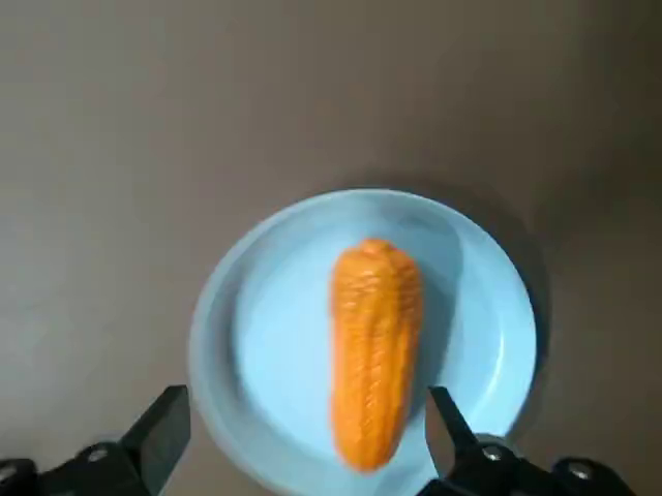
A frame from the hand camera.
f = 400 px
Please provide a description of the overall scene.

The photo looks down on a plain, brownish-grey surface, with the black fingers of a gripper entering from the bottom edge. Between and beyond them is a light blue plate holding what appears to be a toy ear of corn. The right side of the scene is darker than the left.

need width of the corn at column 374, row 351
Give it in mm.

39

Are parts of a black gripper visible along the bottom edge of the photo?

Yes, black gripper fingers are visible along the bottom edge.

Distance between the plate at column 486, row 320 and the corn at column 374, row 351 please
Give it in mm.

77

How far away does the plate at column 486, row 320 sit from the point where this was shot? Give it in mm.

218

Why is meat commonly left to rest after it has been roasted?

Resting allows the juices to settle within the meat, so that less is lost when it is carved.

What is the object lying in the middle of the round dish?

An orange-yellow ear of corn

